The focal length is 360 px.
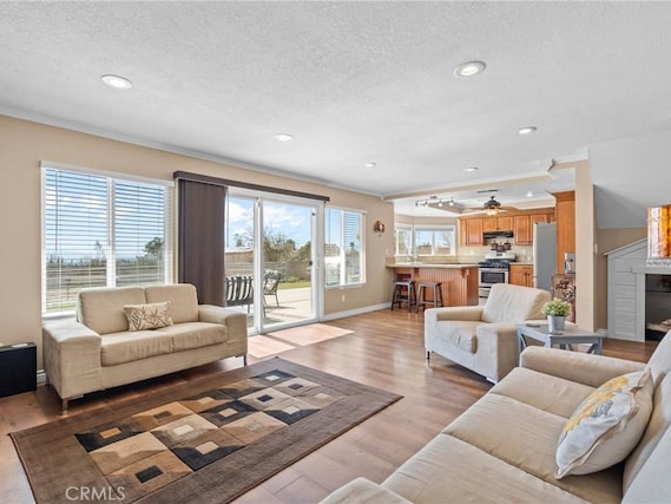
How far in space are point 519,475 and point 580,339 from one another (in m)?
2.03

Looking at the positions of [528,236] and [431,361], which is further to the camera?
[528,236]

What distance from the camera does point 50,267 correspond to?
3.36 metres

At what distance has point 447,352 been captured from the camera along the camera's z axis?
369cm

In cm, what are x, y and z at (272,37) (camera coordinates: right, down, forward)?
(-36, -125, 208)

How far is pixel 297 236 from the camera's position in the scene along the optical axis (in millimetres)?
5810

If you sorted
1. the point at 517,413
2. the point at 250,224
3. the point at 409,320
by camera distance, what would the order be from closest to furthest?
the point at 517,413, the point at 250,224, the point at 409,320

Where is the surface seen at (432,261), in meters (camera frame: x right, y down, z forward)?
(2.80, 0.27, 10.48)

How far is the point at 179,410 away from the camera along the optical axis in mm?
2718

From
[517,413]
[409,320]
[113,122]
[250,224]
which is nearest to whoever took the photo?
[517,413]

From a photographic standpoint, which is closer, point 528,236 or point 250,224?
point 250,224

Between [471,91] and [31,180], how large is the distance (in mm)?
3880

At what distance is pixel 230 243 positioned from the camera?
487cm

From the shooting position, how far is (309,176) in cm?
581

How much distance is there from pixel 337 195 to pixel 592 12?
191 inches

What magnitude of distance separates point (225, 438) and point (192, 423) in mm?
350

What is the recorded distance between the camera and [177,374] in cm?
357

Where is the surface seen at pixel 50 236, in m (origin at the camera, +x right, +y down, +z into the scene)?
(-2.71, -0.15, 3.35)

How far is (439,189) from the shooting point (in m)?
6.58

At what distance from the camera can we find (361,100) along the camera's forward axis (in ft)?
9.70

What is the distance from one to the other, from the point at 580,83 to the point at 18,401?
16.4ft

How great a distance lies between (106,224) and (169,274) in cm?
85

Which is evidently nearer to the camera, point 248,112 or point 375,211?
point 248,112
